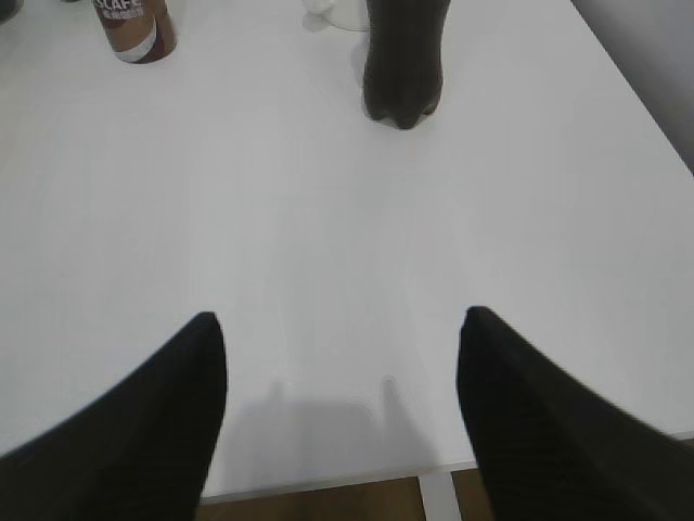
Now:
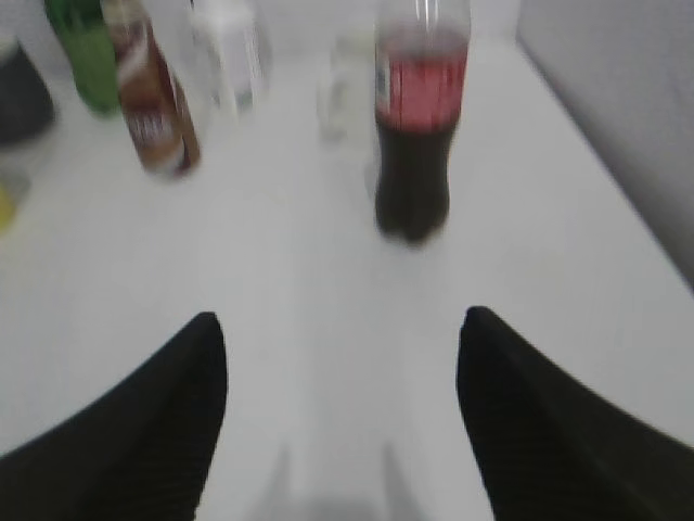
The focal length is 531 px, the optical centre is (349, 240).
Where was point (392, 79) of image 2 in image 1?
out of view
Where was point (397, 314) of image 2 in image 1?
[386, 200]
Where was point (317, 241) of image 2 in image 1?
[302, 129]
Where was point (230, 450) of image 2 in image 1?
hidden
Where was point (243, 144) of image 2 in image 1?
[221, 29]
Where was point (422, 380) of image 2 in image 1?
[410, 263]
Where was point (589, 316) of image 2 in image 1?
[582, 199]
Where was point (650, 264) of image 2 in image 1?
[647, 147]
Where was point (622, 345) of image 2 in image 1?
[615, 227]
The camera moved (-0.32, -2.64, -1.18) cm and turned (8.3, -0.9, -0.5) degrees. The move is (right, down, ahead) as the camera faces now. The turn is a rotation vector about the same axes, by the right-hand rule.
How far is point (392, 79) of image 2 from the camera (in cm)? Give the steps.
Same point in image 1: out of view, so can't triangulate
Estimated depth ≈ 31.6 cm
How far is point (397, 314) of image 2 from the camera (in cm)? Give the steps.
Same point in image 1: (386, 200)
Lens distortion: small
Corrected for the turn = (386, 200) rotated by (-8.3, 0.9, 0.5) degrees = (394, 277)
Parallax in y = 277 - 314 = -37 px
Pixels from centre = 277 - 240 = 37 px
Depth = (focal length · move down - pixels from centre · move ahead) / parallax = (531 · (-2.64) - 37 · (-1.18)) / (-37) = (-1401.84 - (-43.66)) / (-37) = -1358.18 / (-37) = 36.7 cm
